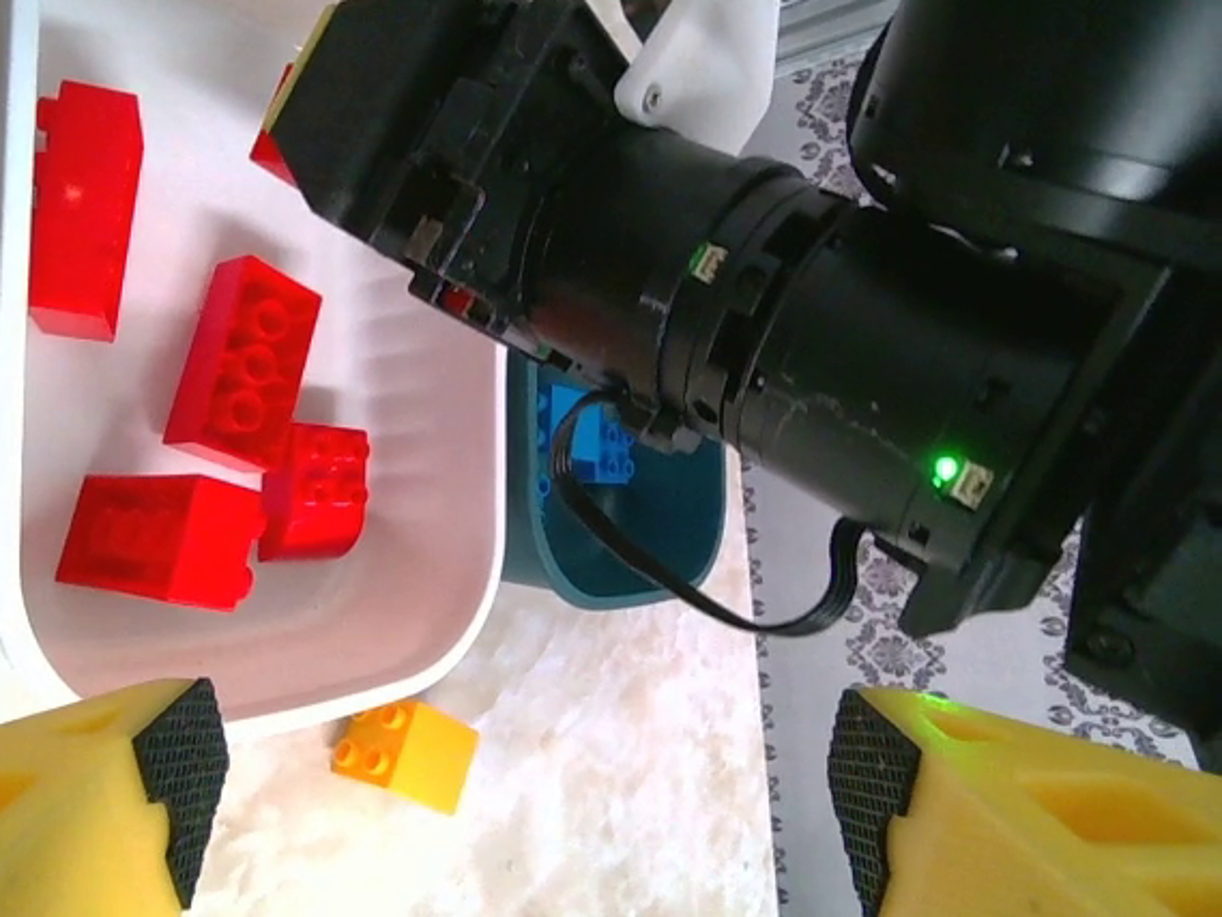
Suppose another picture is butted against this photo's left edge. Is the yellow brick near column 402, row 748 nearer that shared border than the opposite edge? Answer: yes
In an upside-down mirrored copy of this picture, flipped only top to bottom, which half holds the part of the white plastic tub near column 183, row 1: left or right? Answer: left
